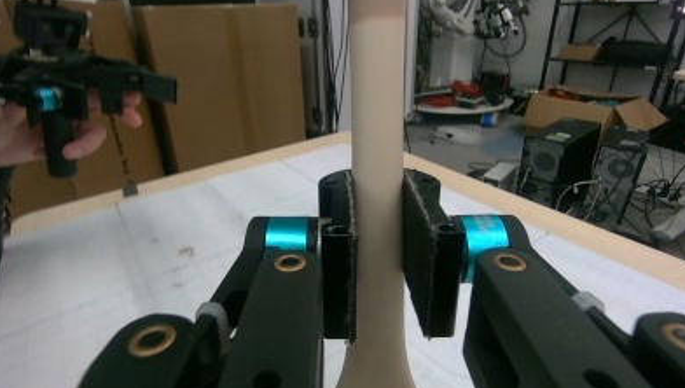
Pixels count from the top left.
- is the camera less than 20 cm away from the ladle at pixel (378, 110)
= Yes.
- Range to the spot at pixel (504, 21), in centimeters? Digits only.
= 272
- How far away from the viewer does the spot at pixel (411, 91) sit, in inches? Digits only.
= 110
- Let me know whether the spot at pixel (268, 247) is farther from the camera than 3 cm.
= Yes.
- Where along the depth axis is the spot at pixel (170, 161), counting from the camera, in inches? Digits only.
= 72
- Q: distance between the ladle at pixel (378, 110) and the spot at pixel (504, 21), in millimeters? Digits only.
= 3120
